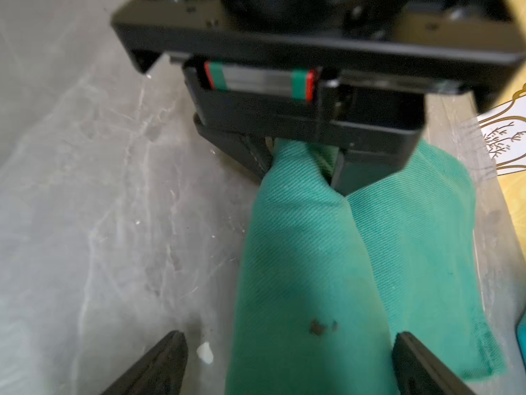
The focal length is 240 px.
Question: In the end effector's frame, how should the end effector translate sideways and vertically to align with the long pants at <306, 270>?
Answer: right 0.9 centimeters and up 2.5 centimeters

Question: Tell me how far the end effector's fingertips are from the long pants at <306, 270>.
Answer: 2.9 centimeters

